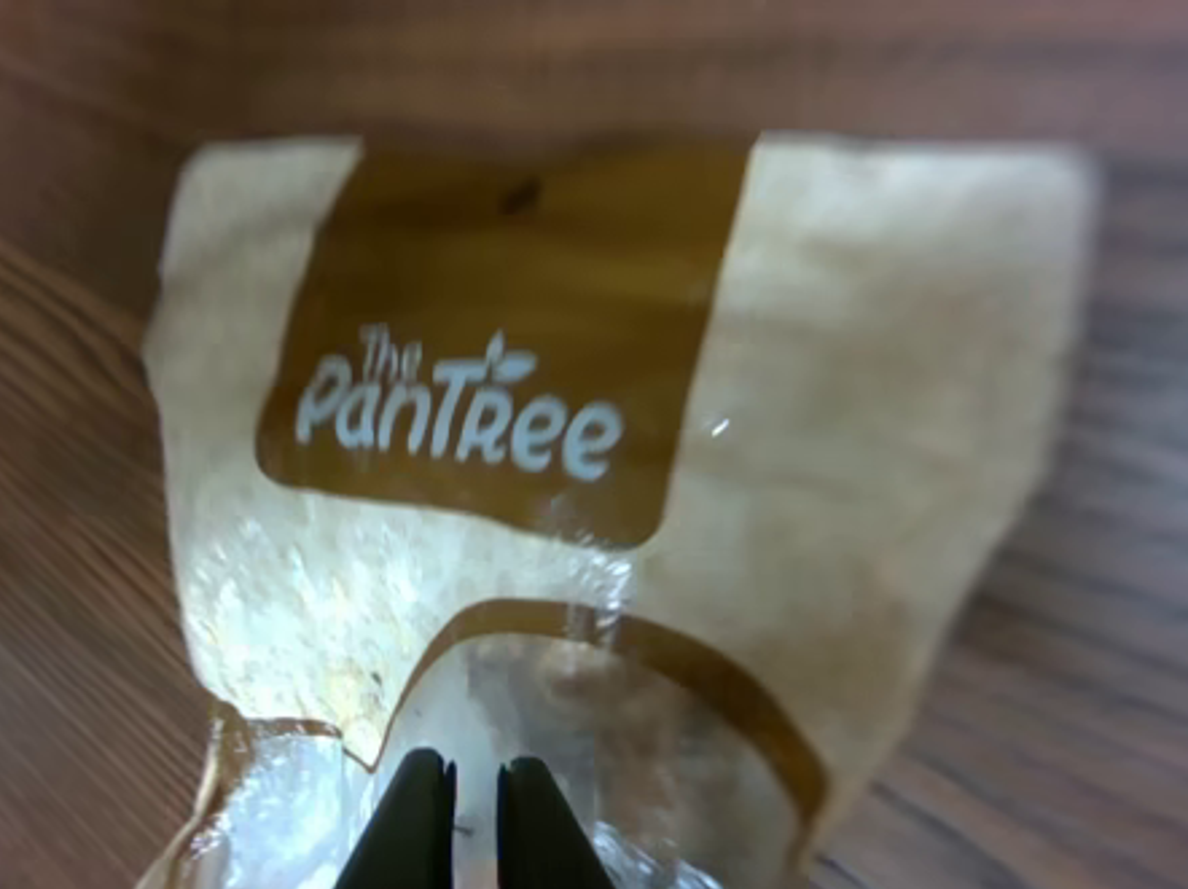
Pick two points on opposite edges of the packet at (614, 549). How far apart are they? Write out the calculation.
Physical size ≈ 13.1 cm
Edges: (173, 549), (990, 549)
Apparent size = 990 - 173 = 817 px
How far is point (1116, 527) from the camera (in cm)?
11.2
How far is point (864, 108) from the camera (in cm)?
12.6
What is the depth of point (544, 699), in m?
0.120
